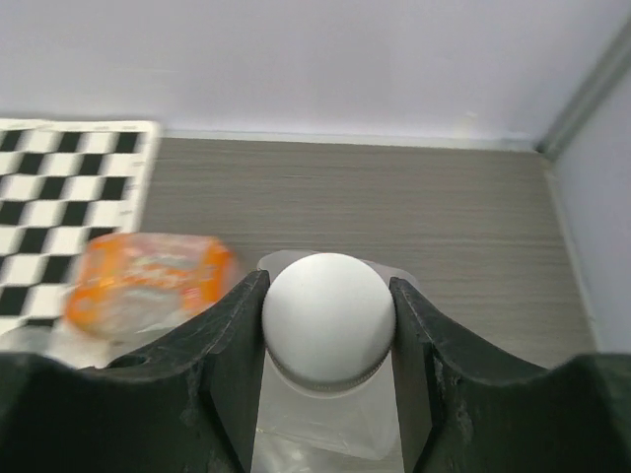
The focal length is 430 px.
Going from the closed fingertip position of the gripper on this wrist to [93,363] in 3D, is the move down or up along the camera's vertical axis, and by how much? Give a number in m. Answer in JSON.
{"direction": "down", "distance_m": 0.097}

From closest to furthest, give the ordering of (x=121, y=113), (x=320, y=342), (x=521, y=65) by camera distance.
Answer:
(x=320, y=342), (x=521, y=65), (x=121, y=113)

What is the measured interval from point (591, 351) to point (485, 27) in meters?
0.377

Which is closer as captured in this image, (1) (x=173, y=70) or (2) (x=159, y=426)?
(2) (x=159, y=426)

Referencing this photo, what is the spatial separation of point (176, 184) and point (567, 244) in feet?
1.642

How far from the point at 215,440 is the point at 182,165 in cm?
52.1

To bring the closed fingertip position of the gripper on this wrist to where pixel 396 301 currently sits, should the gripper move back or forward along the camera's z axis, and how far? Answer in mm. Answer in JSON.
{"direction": "back", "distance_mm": 27}

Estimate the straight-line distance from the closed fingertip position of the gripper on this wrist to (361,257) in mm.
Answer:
358

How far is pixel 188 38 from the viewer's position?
482mm

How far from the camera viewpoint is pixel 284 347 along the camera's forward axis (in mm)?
120

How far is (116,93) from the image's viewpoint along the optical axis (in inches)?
21.91

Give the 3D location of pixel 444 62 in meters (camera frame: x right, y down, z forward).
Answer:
(0.152, -0.205, 0.494)

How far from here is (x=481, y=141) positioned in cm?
59.7

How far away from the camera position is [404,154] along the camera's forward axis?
0.582 m

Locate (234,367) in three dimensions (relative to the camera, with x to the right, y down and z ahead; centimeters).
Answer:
(-1.8, 3.0, 9.8)

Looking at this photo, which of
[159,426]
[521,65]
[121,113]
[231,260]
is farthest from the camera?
[121,113]

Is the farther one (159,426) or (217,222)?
(217,222)

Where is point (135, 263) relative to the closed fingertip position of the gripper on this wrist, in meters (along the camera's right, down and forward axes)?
(-0.180, 0.009, 0.276)

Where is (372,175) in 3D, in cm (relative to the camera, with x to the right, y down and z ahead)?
(7.6, -8.0, 56.2)

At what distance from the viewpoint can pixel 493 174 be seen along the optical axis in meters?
0.569

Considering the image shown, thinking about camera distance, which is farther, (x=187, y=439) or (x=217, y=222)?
(x=217, y=222)

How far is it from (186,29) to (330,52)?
0.160 metres

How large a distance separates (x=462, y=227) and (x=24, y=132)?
0.589 meters

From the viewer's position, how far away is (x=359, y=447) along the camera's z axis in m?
0.399

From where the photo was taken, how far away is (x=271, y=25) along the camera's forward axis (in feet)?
1.519

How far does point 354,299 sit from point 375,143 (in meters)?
0.495

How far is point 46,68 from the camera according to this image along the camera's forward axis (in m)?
0.525
